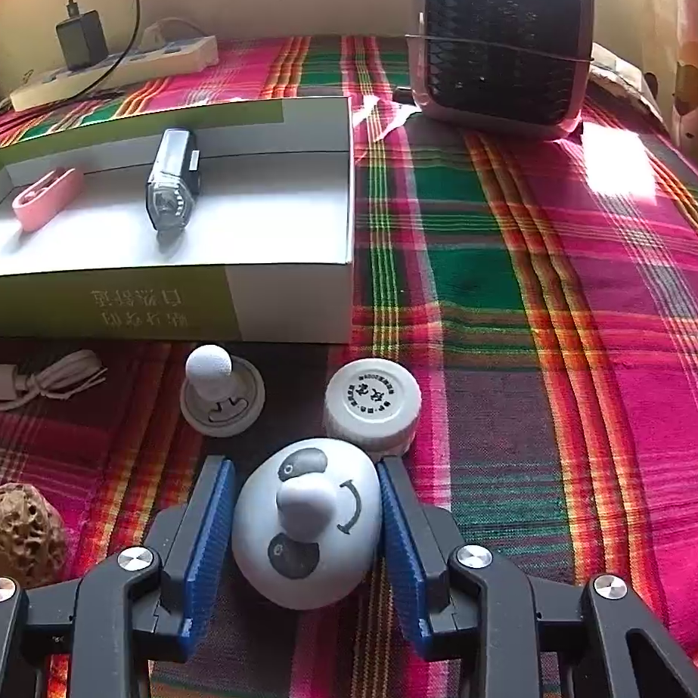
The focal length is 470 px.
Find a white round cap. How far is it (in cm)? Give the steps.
Pixel: (372, 405)
Endpoints: (325, 392), (417, 419)
Size in the image = sqrt((417 - 325)**2 + (419 - 392)**2) = 96 px
Physical size ~ 2.6 cm
Depth = focal length * physical size / size in the image = 470 * 2.6 / 96 = 12.7 cm
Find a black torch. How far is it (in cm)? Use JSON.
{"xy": [172, 181], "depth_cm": 19.3}
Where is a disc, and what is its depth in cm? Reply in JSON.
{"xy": [220, 389], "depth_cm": 12.7}
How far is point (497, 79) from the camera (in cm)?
22.8
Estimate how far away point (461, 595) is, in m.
0.07
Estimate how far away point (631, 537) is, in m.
0.10
